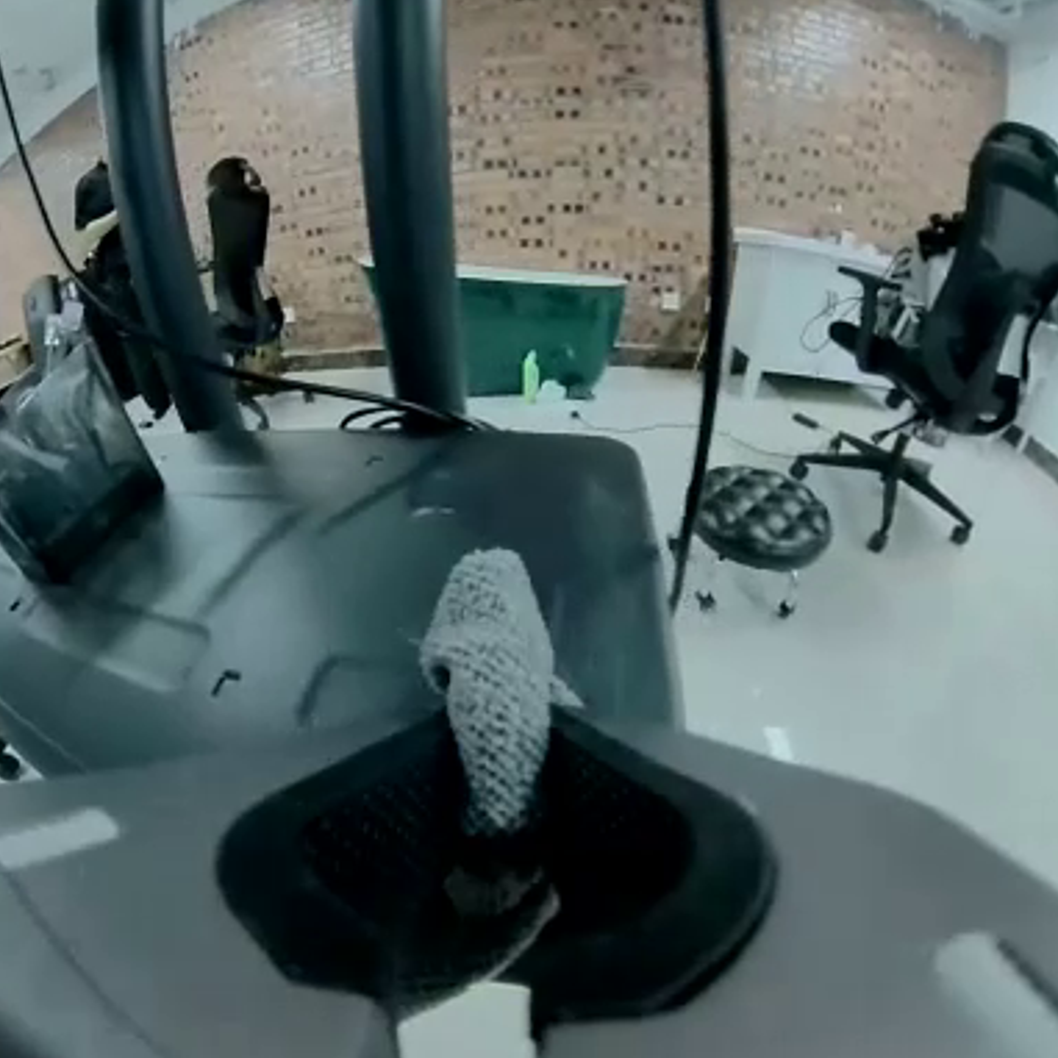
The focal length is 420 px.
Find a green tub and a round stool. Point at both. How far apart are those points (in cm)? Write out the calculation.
Green tub: at (512, 315), depth ~ 176.0 cm
Round stool: at (759, 517), depth ~ 81.6 cm
Difference across the image ~ 99.6 cm
Depth difference = 176.0 - 81.6 = 94.4 cm
Total distance = sqrt(difference across the image**2 + depth difference**2) = sqrt(99.6**2 + 94.4**2) = 137.2 cm
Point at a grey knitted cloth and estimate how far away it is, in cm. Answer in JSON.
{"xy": [487, 651], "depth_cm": 8.4}
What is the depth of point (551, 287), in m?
1.69
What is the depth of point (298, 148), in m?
1.86
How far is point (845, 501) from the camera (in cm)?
122.5
